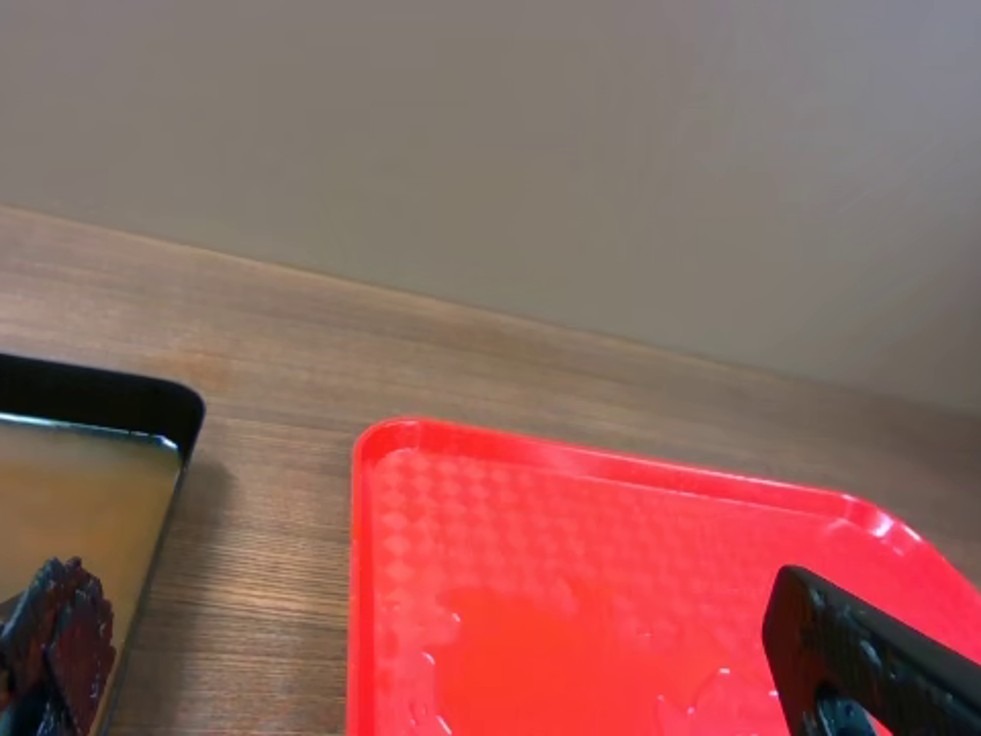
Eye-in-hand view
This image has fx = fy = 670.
Q: if the hand moves 10 cm straight ahead, does it still fall short of the tray near <565, 565>
A) Yes
B) No
A: A
Q: Left or right of the gripper: the tray near <565, 565>?
A) right
B) left
A: A
